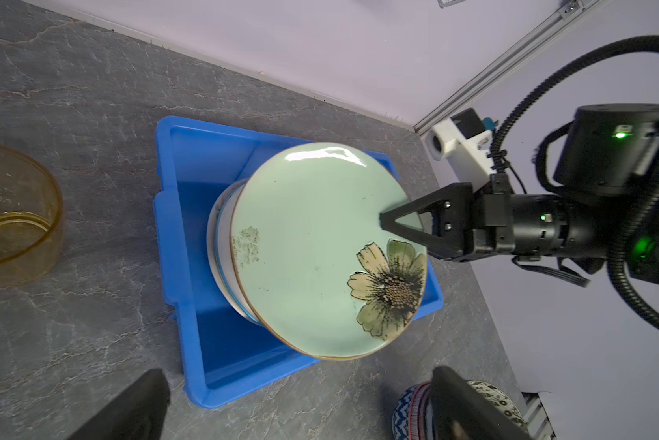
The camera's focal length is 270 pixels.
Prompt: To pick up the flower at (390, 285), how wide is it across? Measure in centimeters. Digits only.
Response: 7.0

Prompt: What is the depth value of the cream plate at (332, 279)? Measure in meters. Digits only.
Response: 0.259

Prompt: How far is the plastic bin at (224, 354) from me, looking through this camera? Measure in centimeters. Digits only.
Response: 29.7

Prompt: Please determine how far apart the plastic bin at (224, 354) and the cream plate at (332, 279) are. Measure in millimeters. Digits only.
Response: 148

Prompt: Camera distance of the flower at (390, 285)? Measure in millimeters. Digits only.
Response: 266

